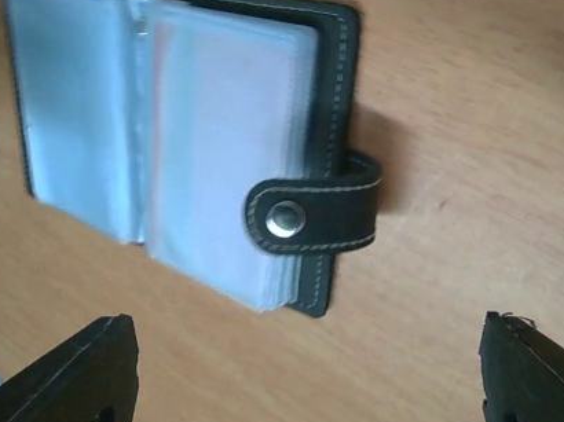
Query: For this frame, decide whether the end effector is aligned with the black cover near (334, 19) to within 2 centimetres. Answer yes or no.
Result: no
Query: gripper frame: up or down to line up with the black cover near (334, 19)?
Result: up
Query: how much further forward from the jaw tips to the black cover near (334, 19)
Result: 80 millimetres
